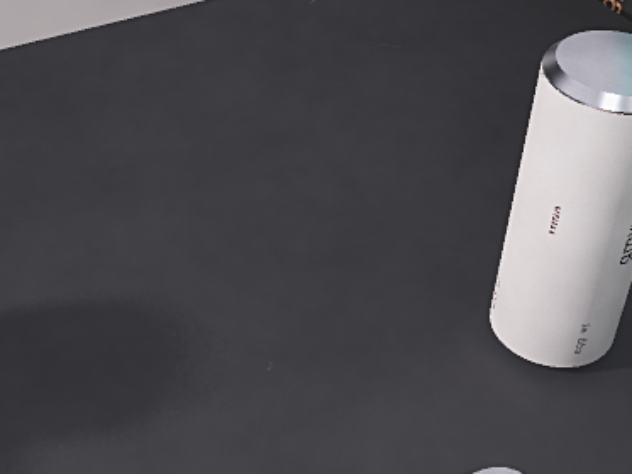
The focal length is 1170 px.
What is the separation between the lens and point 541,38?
2.304ft

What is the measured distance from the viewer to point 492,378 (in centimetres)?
48.2

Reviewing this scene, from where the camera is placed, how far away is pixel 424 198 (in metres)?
0.574

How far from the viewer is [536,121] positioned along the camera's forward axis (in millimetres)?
431
